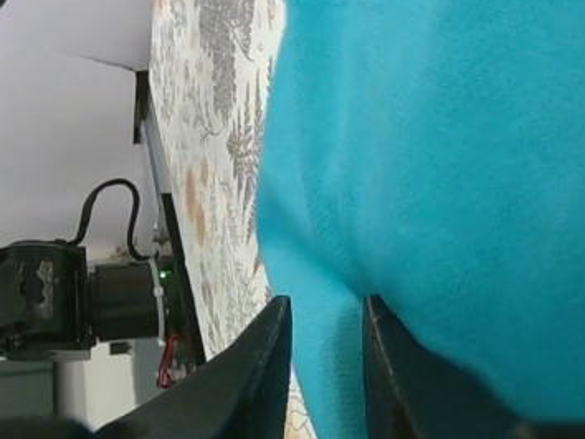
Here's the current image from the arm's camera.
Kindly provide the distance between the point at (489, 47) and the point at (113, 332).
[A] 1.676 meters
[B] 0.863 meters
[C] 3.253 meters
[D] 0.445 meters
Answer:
D
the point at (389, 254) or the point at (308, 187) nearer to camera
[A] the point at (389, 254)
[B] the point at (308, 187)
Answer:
A
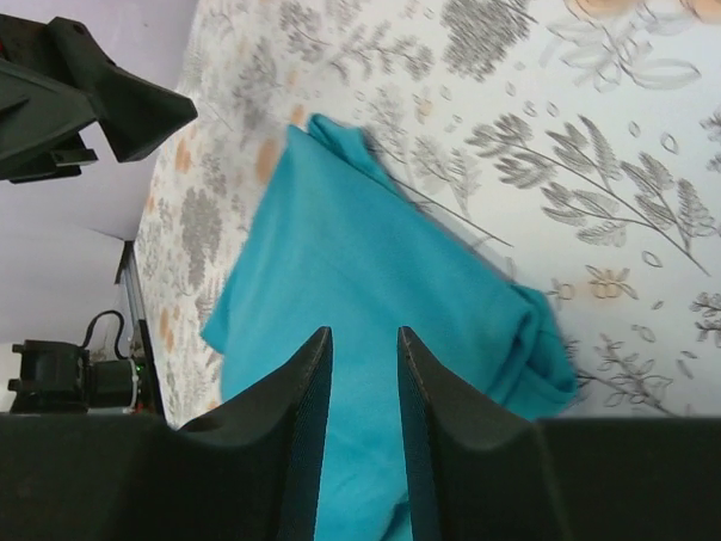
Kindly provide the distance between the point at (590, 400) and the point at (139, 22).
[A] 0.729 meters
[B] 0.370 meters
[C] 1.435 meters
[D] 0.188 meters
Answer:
A
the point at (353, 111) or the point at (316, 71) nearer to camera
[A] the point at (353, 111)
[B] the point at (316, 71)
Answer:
A
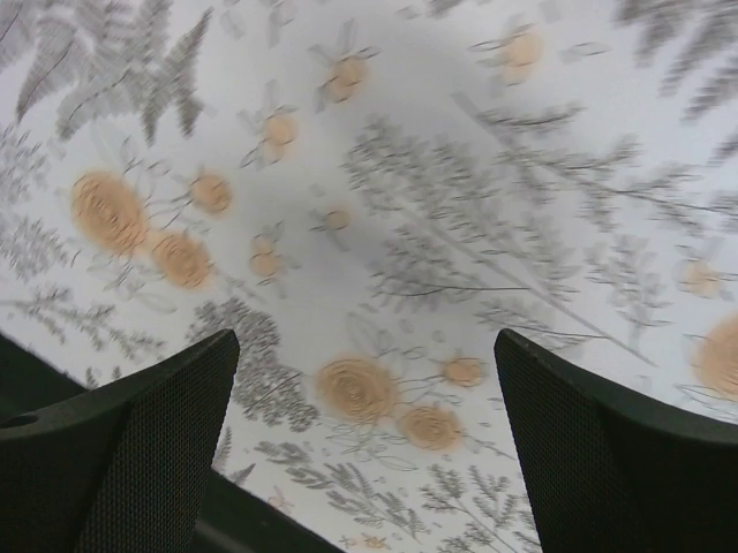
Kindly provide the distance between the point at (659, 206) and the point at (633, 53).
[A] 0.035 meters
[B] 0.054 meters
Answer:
B
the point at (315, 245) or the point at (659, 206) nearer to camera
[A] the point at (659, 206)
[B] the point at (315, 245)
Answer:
A
